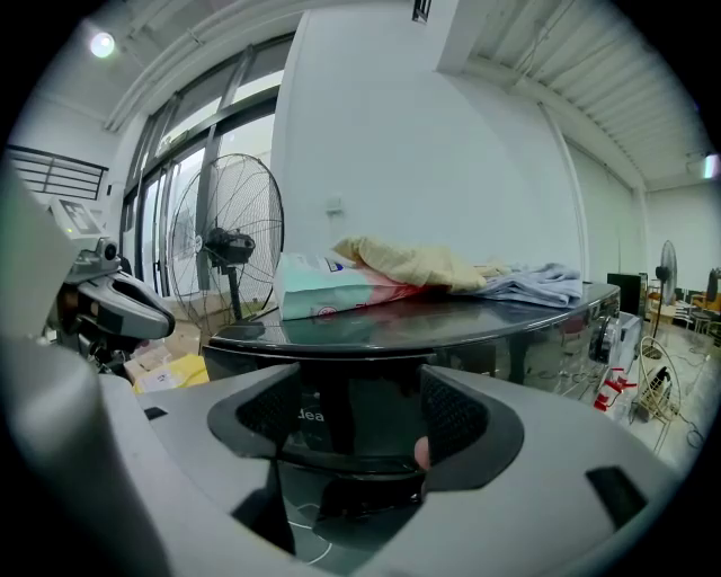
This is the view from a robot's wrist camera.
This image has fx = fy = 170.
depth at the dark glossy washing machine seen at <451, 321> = 0.12 meters.
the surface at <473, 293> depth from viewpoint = 0.20 meters.
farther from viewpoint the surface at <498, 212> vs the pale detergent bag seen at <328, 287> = The surface at <498, 212>.
